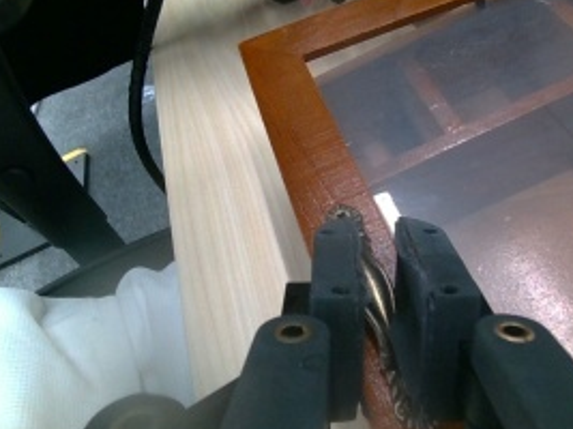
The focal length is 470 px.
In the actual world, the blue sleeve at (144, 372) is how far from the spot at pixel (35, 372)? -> not visible
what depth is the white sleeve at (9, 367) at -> 309 millimeters
